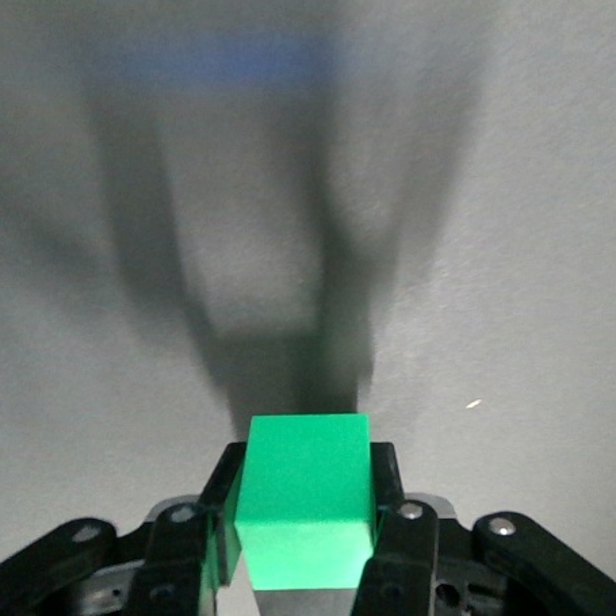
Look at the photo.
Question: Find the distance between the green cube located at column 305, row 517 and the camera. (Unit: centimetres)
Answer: The green cube located at column 305, row 517 is at a depth of 12.7 centimetres.

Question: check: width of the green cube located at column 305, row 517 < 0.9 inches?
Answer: no

